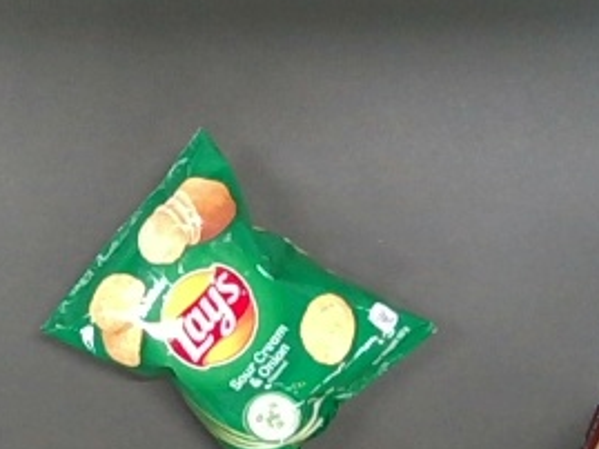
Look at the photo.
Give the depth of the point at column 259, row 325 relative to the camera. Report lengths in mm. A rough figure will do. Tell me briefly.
About 548 mm from the camera.
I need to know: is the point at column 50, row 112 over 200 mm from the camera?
Yes
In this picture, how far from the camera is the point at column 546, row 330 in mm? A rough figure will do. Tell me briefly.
About 608 mm.
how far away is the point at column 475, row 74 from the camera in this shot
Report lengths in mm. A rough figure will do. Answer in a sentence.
Its depth is about 601 mm.
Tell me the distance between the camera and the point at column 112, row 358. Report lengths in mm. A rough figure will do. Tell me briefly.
558 mm.
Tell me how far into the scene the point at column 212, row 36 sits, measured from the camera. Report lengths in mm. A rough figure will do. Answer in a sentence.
I'd say 589 mm.
